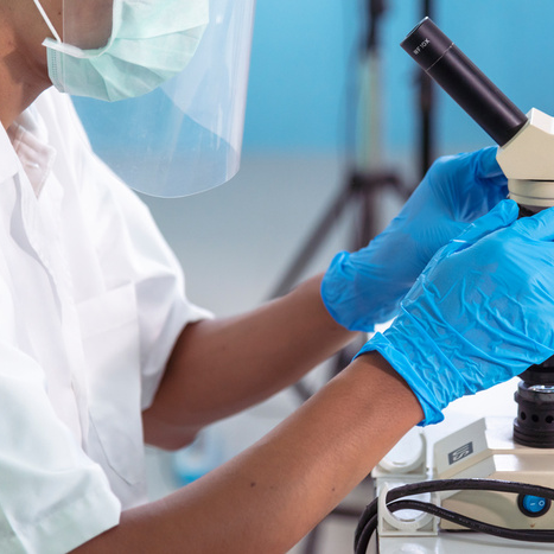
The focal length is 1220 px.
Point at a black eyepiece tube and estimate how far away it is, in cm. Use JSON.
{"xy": [464, 81], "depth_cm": 83.1}
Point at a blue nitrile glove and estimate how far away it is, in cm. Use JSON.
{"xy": [496, 301], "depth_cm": 81.3}
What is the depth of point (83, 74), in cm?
87.5
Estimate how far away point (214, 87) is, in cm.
90.4
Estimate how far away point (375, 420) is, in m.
0.785
